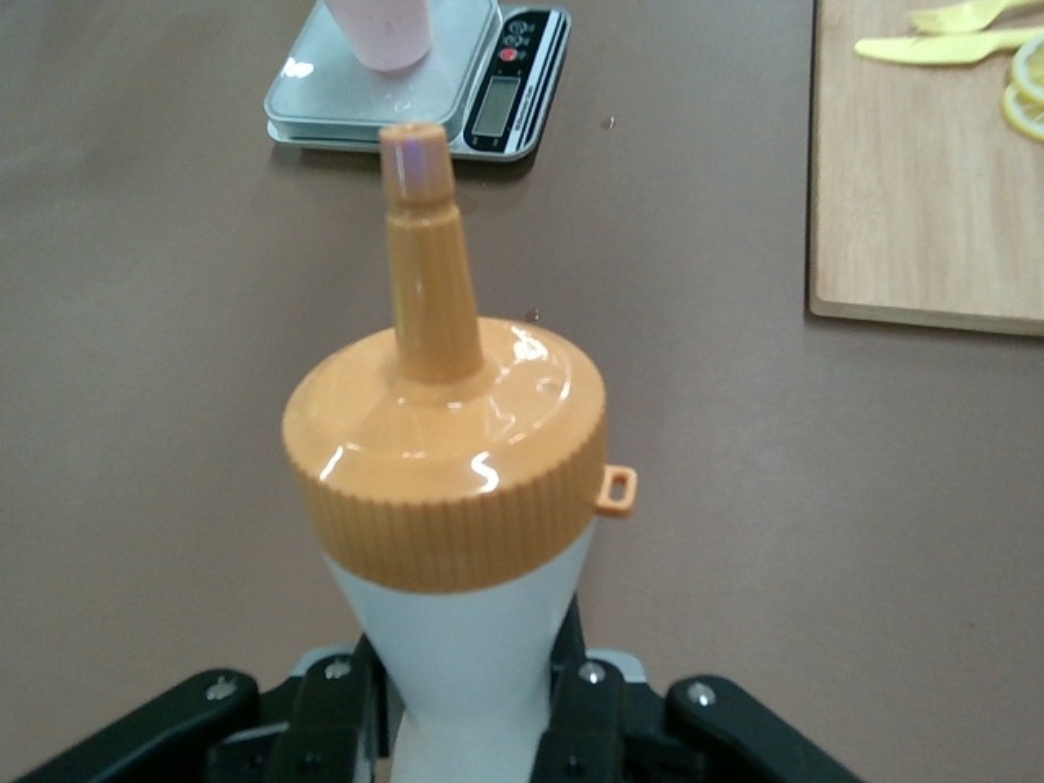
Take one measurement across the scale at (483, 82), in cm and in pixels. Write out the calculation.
Actual size ~ 20.0 cm
Opposite edges: (283, 65), (555, 85)
Apparent size = sqrt((555 - 283)**2 + (85 - 65)**2) = 273 px
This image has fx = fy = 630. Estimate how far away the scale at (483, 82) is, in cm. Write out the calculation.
Depth = focal length * actual size / apparent size = 630 * 20.0 / 273 = 46.2 cm
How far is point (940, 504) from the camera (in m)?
0.31
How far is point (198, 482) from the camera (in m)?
0.37
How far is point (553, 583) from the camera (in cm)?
9.8
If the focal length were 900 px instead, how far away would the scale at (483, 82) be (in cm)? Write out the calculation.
Depth = focal length * actual size / apparent size = 900 * 20.0 / 273 = 65.9 cm
